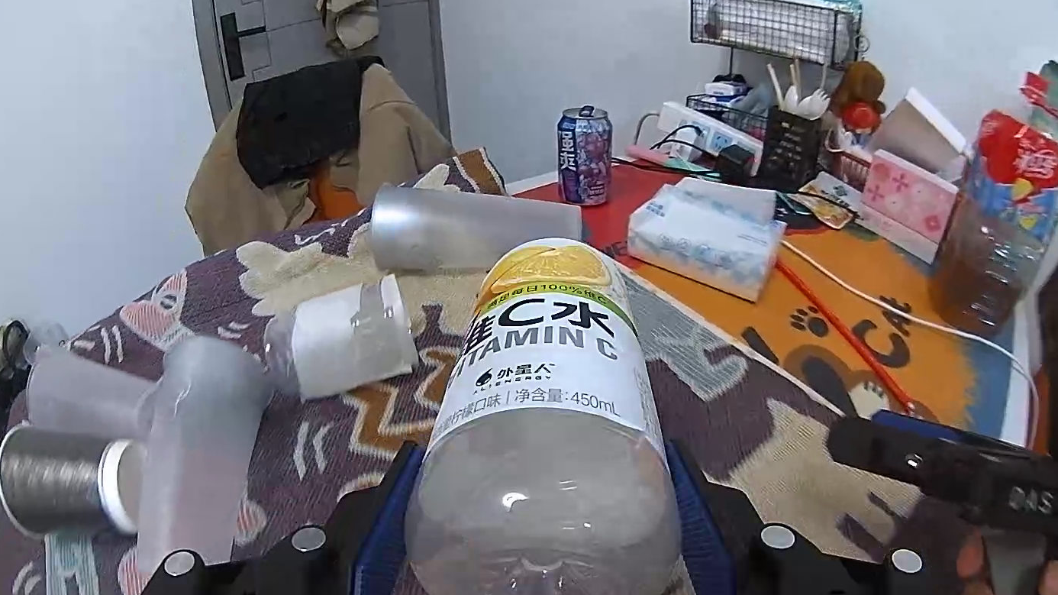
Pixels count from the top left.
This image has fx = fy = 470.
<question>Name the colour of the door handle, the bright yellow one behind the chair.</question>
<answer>It's black, not yellow.</answer>
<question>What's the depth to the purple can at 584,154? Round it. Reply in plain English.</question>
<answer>In this image, the depth of the purple can at 584,154 is roughly 0.51 metres.</answer>
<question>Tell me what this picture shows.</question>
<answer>A gripper holds a labelled drink bottle above a patterned cloth scattered with cups and containers, with a cluttered desk area and a draped chair behind.</answer>
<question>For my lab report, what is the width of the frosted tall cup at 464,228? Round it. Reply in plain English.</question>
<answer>The frosted tall cup at 464,228 is approximately 0.07 metres in width.</answer>
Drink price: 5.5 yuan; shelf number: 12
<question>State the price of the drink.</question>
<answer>5.5 yuan</answer>
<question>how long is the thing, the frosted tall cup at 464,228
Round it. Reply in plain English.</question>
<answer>The object referred to as the frosted tall cup at 464,228 is roughly 0.19 metres long.</answer>
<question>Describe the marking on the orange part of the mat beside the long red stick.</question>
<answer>It has a dark paw print and dark lettering on it.</answer>
